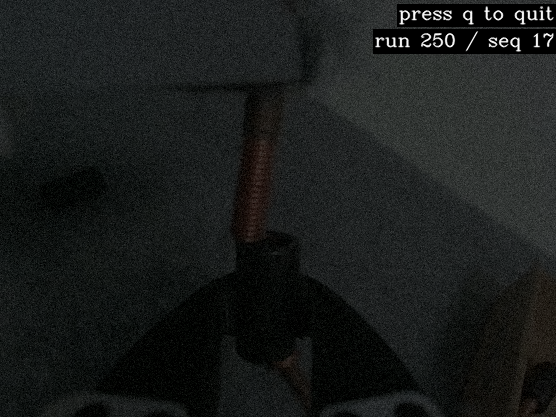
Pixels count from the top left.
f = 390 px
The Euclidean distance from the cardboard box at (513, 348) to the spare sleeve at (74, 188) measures 10.8 in.
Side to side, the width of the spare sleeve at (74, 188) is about 0.7 in.
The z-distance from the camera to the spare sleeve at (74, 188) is 9.3 in.
